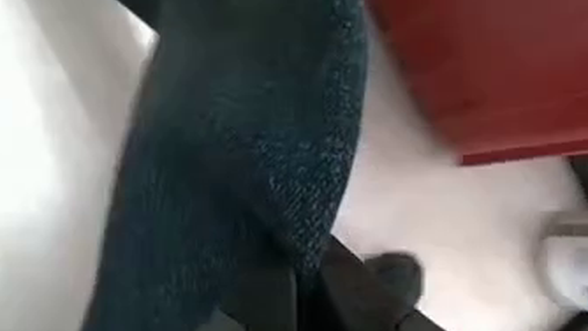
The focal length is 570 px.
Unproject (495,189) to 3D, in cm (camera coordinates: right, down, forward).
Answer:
(14.6, 1.8, 43.3)

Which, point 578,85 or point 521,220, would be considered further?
point 521,220

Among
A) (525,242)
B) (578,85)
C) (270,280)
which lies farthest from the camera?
(525,242)

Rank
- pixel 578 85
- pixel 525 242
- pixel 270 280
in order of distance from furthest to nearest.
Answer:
pixel 525 242 → pixel 578 85 → pixel 270 280

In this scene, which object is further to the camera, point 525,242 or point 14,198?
point 525,242

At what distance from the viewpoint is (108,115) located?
12.80 inches

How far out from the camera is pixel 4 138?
302mm

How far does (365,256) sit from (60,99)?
0.218m

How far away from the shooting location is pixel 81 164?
0.317 m

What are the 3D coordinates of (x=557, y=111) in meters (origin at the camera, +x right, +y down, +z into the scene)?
(0.132, -0.027, 0.301)

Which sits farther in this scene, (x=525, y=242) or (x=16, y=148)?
(x=525, y=242)

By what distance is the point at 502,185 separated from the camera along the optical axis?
1.432 ft

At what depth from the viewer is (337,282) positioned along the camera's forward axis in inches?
3.29

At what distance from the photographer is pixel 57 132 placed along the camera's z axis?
31.4cm

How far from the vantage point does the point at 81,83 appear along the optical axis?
0.322 metres

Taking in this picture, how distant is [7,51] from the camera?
12.12 inches

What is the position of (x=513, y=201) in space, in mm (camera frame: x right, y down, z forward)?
(161, 27, 439)

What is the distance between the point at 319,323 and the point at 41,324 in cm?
26.2

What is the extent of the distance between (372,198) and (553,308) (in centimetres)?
17.1

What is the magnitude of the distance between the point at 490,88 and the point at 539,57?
0.044 meters

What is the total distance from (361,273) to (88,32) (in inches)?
11.41

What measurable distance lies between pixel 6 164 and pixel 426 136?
0.912 feet

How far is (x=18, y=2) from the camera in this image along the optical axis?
0.313 m
